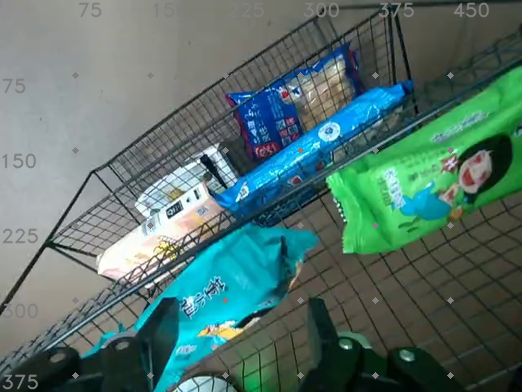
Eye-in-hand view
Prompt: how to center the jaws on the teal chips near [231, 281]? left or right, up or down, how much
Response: left 0.6 cm, up 1.6 cm

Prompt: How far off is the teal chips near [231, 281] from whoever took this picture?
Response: 14.8 cm

